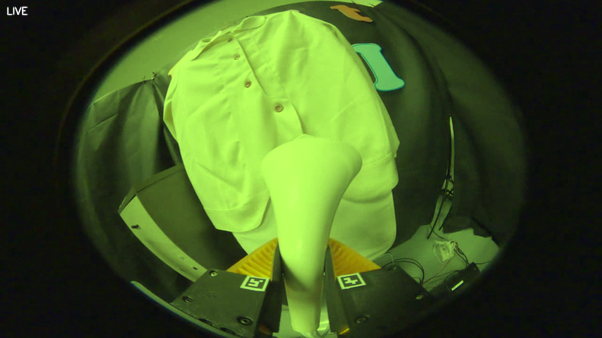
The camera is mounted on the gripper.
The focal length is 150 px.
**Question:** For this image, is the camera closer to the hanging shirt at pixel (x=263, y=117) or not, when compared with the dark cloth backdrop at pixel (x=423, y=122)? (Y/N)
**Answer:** Y

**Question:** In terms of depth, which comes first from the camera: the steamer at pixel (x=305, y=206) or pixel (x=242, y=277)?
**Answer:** Pixel (x=242, y=277)

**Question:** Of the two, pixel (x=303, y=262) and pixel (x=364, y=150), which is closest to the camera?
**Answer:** Pixel (x=303, y=262)

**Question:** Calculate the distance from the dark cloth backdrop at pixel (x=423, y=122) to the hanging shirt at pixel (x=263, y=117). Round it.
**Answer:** ~0.62 metres

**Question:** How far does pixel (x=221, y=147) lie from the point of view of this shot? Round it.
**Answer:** ~0.24 metres

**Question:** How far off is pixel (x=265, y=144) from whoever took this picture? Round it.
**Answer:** ~0.22 metres

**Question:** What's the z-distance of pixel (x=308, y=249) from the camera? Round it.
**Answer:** ~0.10 metres

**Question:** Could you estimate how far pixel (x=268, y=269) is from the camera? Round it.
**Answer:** ~0.08 metres

